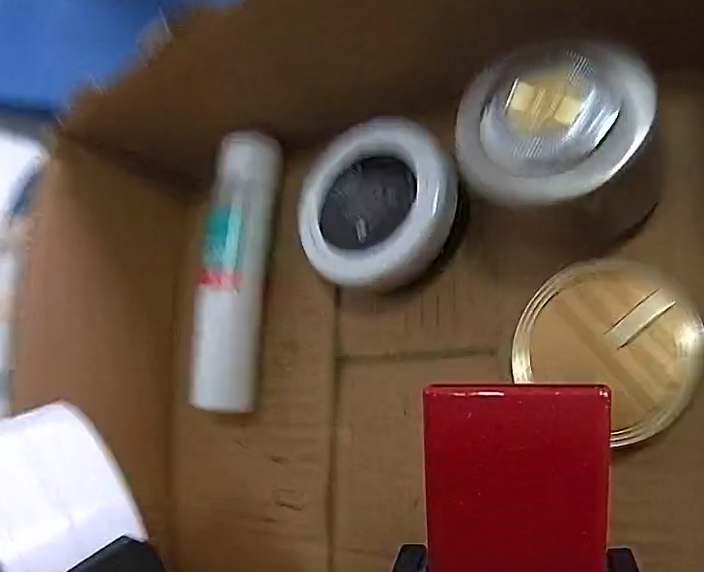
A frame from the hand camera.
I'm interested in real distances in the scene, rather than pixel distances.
The vector from point (498, 16) to point (255, 284) has a length of 16.7 centimetres.
Relative to the camera, point (80, 100) sits at a depth of 27.3 centimetres.
Along the camera's viewing axis, point (650, 415) is 17.4 centimetres out.
Point (255, 284) and point (533, 346) differ in depth, and the closer of them is point (533, 346).
Point (498, 16) appears at a camera distance of 21.4 centimetres.
The straight-line distance between point (650, 415) and point (80, 100) is 29.5 centimetres.
